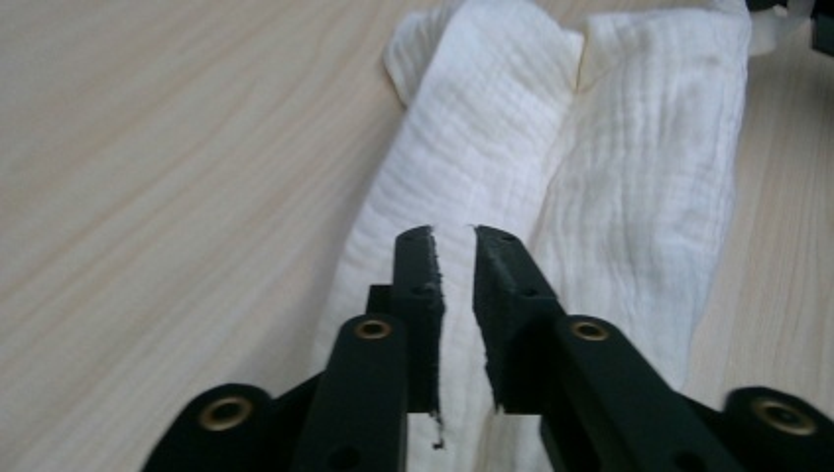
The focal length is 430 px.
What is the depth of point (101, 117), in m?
0.210
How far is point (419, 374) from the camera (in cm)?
8.0
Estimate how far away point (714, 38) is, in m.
0.177
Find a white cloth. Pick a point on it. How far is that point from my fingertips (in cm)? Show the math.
Where the fingertips would meet: pixel (453, 264), depth ≈ 11.4 cm
White cloth: pixel (563, 146), depth ≈ 19.2 cm
Ahead = object depth − fingertip depth = 19.2 − 11.4 = 7.8 cm
Right of the fingertips ≈ 5.6 cm
Down from the fingertips ≈ -4.8 cm
Distance = √(ahead² + right² + down²) = √(7.8² + 5.6² + (-4.8)²) = 10.7 cm
